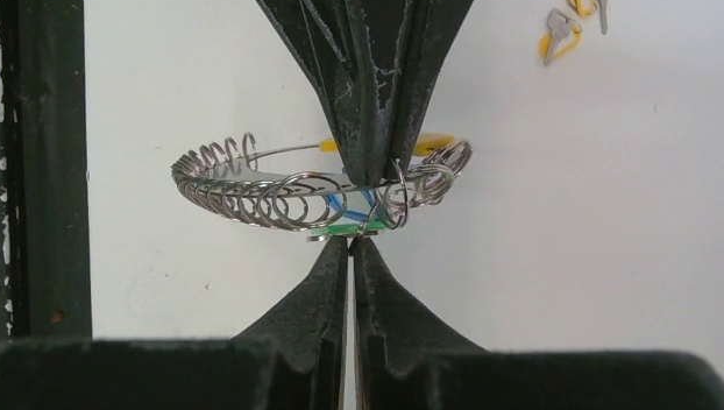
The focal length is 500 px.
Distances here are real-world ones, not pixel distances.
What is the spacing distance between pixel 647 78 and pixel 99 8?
49.9 centimetres

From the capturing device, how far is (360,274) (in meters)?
0.116

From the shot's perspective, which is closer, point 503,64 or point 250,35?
point 250,35

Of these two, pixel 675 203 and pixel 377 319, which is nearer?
pixel 377 319

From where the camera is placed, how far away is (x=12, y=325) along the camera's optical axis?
0.284 meters

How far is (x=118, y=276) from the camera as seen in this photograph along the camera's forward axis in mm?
308

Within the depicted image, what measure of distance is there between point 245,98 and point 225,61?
0.088 feet

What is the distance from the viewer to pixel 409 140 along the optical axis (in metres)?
0.127

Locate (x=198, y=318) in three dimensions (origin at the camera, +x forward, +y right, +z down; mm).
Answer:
(333, -109, 75)

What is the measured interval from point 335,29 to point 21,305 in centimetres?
28.0

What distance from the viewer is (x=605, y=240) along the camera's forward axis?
0.502 m

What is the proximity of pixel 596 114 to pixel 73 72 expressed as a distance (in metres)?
0.440

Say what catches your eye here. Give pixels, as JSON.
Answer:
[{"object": "keyring", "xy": [254, 199]}]

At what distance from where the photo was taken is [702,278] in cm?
58.2

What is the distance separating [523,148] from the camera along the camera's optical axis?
44.4 centimetres

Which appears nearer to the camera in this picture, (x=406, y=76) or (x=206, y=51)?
(x=406, y=76)

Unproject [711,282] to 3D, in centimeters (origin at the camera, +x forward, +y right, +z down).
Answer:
(59.0, 41.0, 9.0)

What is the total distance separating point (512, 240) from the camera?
1.471 ft
